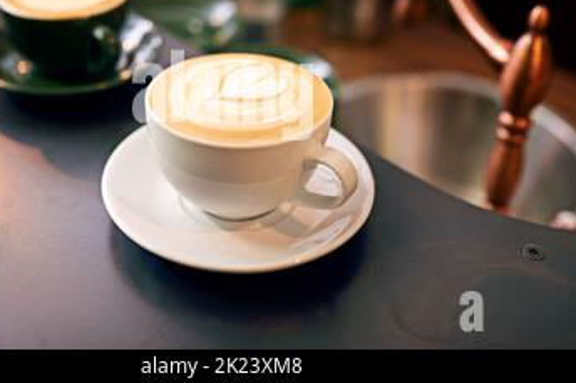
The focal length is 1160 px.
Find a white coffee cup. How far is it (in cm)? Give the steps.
Pixel: (246, 168)
Edge pixels: (156, 158), (355, 178)
Apparent size = √((355 - 156)² + (178 - 158)²) = 200 px
Physical size ≈ 11.0 cm
Distance = focal length × physical size / apparent size = 1160 × 11.0 / 200 = 63.8 cm
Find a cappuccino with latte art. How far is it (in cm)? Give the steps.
Pixel: (240, 99)
Edge pixels: (148, 97), (332, 102)
Apparent size = √((332 - 148)² + (102 - 97)²) = 184 px
Physical size ≈ 10.4 cm
Distance = focal length × physical size / apparent size = 1160 × 10.4 / 184 = 65.6 cm
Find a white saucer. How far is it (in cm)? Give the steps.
Pixel: (216, 234)
Edge pixels: (106, 204), (357, 228)
Apparent size = √((357 - 106)² + (228 - 204)²) = 252 px
Physical size ≈ 14.4 cm
Distance = focal length × physical size / apparent size = 1160 × 14.4 / 252 = 66.3 cm
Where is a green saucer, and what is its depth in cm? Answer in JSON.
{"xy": [41, 84], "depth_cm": 80.8}
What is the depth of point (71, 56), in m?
0.796
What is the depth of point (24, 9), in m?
0.792
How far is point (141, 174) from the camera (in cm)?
70.1
